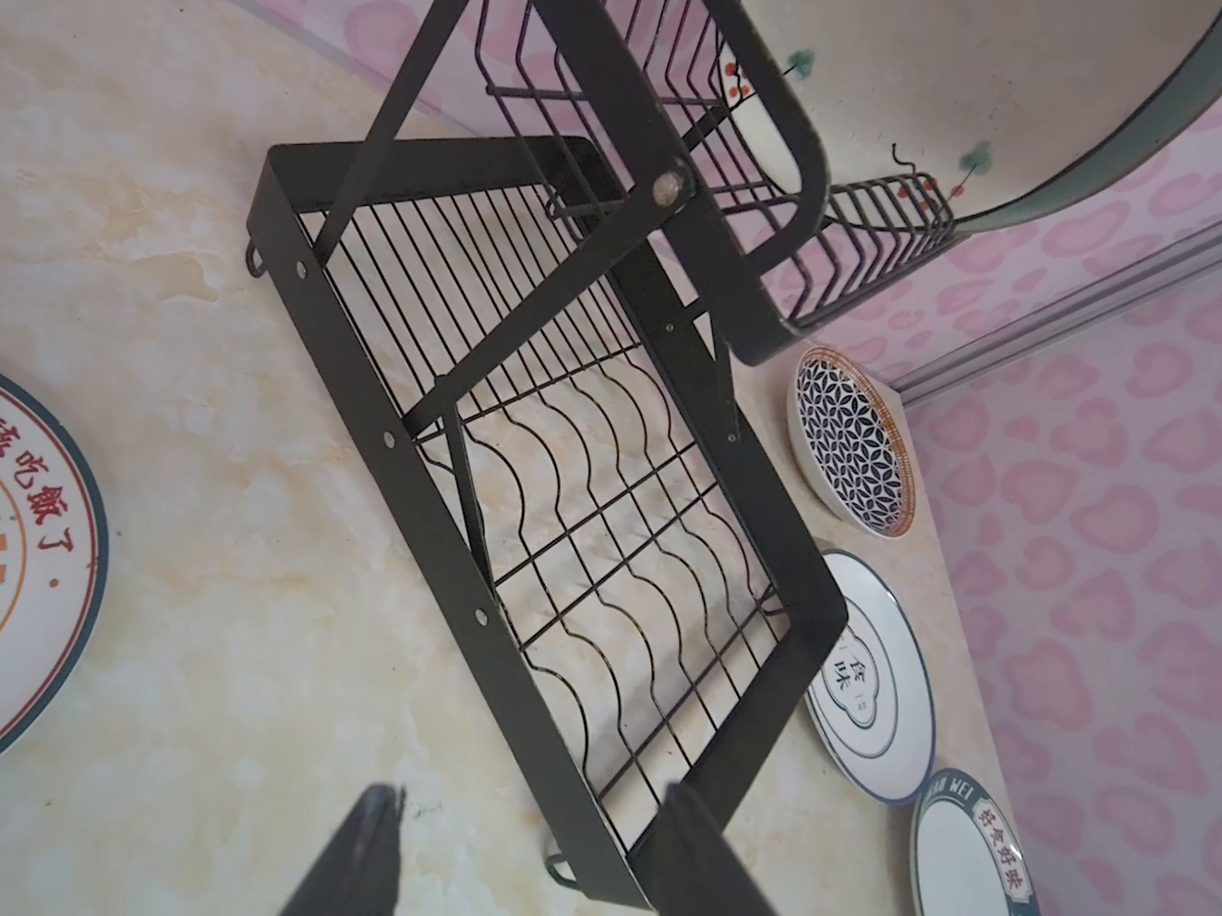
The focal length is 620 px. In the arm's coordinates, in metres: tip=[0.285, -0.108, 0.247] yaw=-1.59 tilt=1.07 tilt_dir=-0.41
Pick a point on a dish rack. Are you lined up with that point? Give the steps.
Dish rack: at (506, 429)
Spot straight below the gripper: (216, 811)
Error right in the picture ≈ 0.138 m
Error up in the picture ≈ 0.218 m
Picture right, in the arm's axes = (cos(yaw), sin(yaw)) = (cos(-1.59), sin(-1.59)) = (-0.019, -1.000)
Picture up, in the arm's axes = (-sin(yaw), cos(yaw)) = (1.000, -0.019)
Move = error right × picture right + error up × picture up = 0.138 × (-0.019, -1.000) + 0.218 × (1.000, -0.019) = (0.215, -0.142) m
New position = tip + move = (0.285, -0.108) + (0.215, -0.142) = (0.500, -0.250) m
Distance to move = √(0.215² + (-0.142)²) = 0.258 m
Lined up (within 0.02 m)? 0.258 ≥ 0.02, so no
